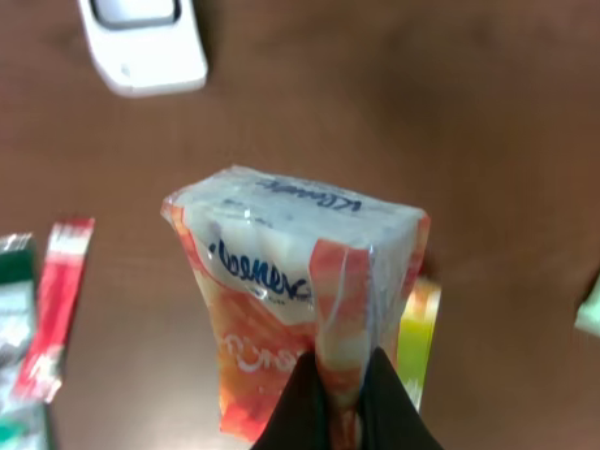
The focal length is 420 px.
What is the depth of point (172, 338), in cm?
39.4
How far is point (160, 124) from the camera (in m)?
0.411
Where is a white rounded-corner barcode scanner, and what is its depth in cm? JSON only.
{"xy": [143, 34], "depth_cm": 35.0}
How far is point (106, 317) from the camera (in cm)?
38.9
